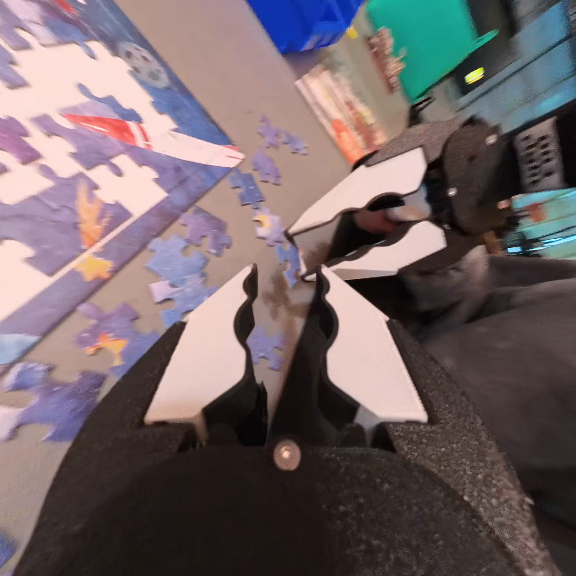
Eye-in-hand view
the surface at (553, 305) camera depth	0.249 meters.
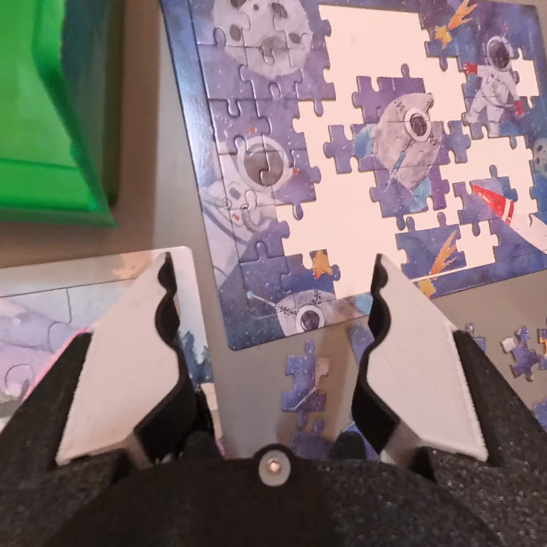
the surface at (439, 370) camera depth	0.073 meters.
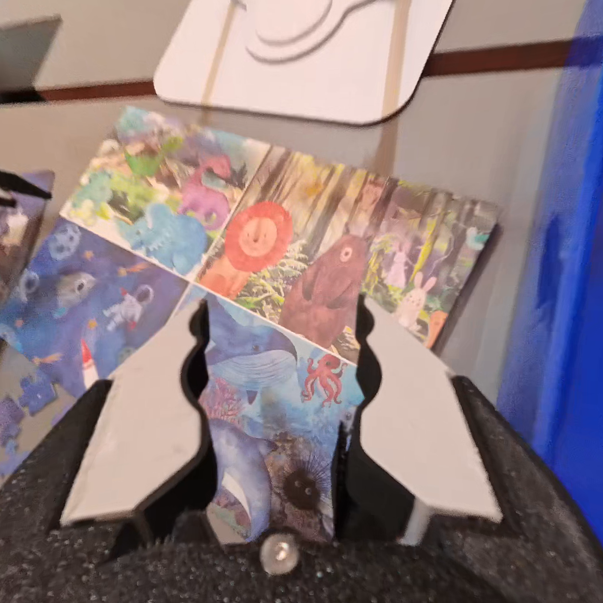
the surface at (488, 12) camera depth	0.253 meters.
